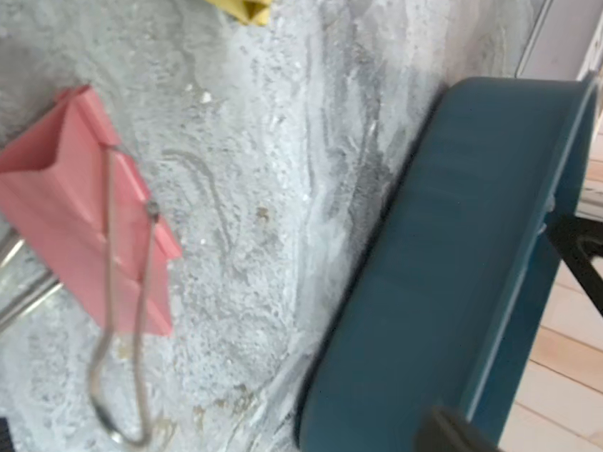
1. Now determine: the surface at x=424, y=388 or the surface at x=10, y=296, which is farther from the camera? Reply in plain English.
Probably the surface at x=424, y=388.
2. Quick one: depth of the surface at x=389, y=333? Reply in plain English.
It's about 22.4 cm away.
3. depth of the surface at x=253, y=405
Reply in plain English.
That's 20.3 cm.
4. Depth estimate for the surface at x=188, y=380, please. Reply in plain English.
About 16.0 cm.
